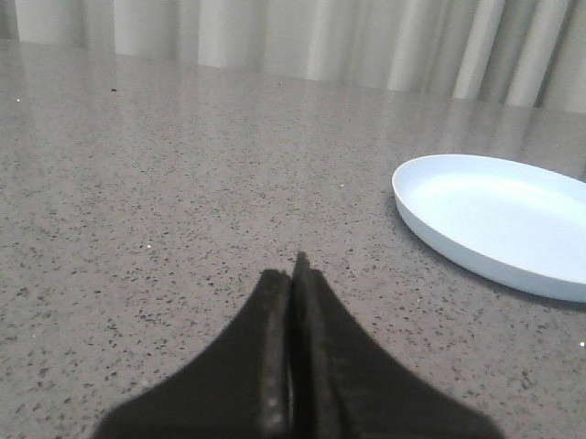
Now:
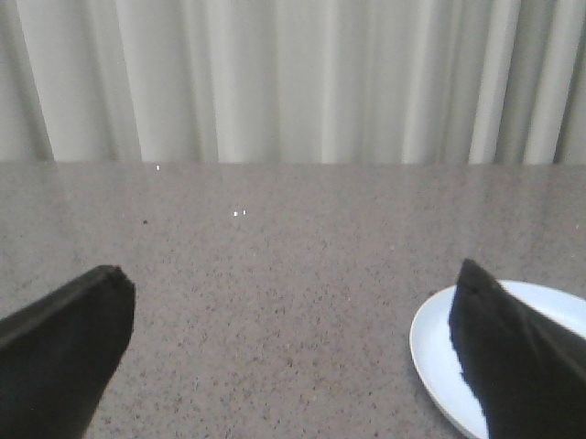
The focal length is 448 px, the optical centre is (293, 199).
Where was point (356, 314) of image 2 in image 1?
[335, 173]
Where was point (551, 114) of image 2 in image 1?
[539, 55]
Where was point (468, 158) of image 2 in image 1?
[452, 94]
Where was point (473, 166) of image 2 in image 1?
[457, 99]
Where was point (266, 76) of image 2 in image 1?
out of view
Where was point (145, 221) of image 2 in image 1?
[113, 89]
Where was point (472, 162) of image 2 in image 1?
[456, 96]
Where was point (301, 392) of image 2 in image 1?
[273, 215]
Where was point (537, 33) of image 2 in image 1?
out of view
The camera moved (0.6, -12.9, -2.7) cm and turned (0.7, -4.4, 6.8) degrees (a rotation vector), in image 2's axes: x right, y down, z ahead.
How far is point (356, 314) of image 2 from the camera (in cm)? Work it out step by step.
Same point in image 1: (335, 173)
Lens distortion: small
With the camera's turn undone = (335, 173) rotated by (-0.7, 4.4, -6.8) degrees = (367, 171)
Parallax in y = 171 - 314 = -143 px
Pixels from centre = 171 - 199 = -28 px
Depth = (focal length * move down - pixels from centre * move ahead) / parallax = (448 * (-12.9) - (-28) * (-2.7)) / (-143) = (-5779.2 - 75.6) / (-143) = -5854.8 / (-143) = 40.9 cm
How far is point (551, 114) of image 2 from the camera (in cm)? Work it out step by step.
Same point in image 1: (539, 55)
Lens distortion: small
With the camera's turn undone = (539, 55) rotated by (-0.7, 4.4, -6.8) degrees = (565, 23)
Parallax in y = 23 - 114 = -91 px
Pixels from centre = 23 - 199 = -176 px
Depth = (focal length * move down - pixels from centre * move ahead) / parallax = (448 * (-12.9) - (-176) * (-2.7)) / (-91) = (-5779.2 - 475.2) / (-91) = -6254.4 / (-91) = 68.7 cm
